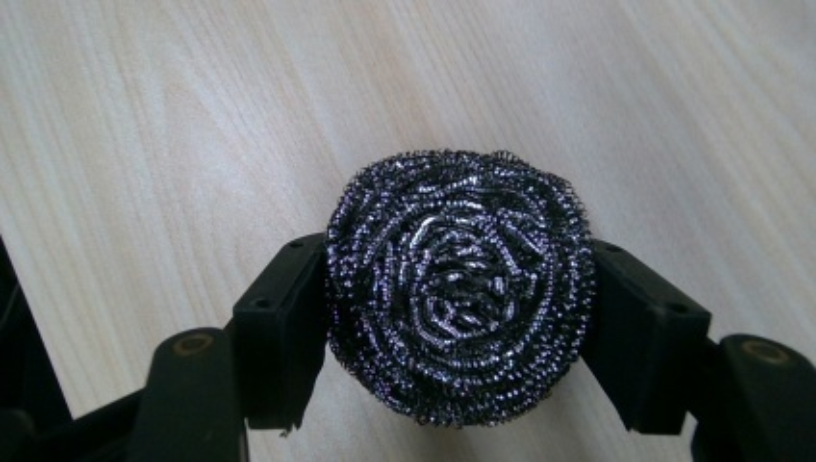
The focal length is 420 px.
### Could you tell me the width of the round steel scourer? Answer in millimeters. Number only.
47

### Guess how far the round steel scourer is from the lens. Answer in millimeters. Number only.
69

